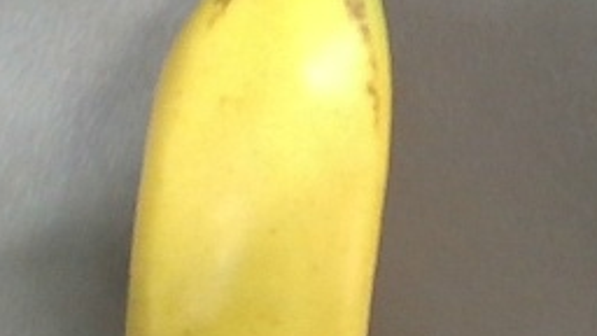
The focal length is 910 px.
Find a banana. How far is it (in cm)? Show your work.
Position in the image: (271, 124)
Edge pixels: (132, 270), (368, 296)
Apparent span = sqrt((368 - 132)^2 + (296 - 270)^2) = 237 px
True span: about 3.5 cm
Depth = focal length * true span / apparent span = 910 * 3.5 / 237 = 13.4 cm
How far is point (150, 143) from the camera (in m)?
0.132
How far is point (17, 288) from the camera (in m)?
0.176
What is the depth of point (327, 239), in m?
0.127
